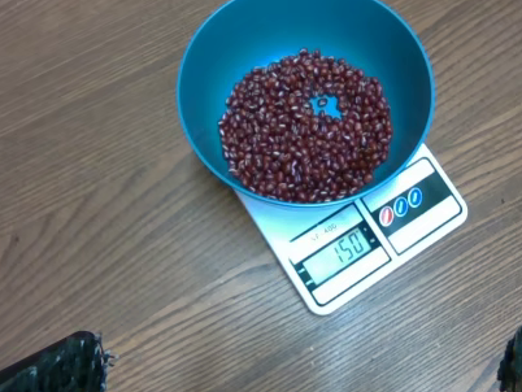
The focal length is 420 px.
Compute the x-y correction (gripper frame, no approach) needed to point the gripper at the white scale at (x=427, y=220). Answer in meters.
Right 0.096 meters / down 0.086 meters
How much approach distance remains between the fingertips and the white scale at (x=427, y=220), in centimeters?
23.0 centimeters
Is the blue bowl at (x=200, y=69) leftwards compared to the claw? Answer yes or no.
Yes
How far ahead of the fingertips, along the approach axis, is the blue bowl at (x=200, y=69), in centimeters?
23.6 centimeters
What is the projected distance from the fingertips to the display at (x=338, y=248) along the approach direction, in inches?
8.3 inches
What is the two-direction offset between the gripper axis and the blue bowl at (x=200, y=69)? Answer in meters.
Left 0.076 meters / up 0.030 meters
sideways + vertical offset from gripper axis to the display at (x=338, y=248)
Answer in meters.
Right 0.023 meters / down 0.102 meters
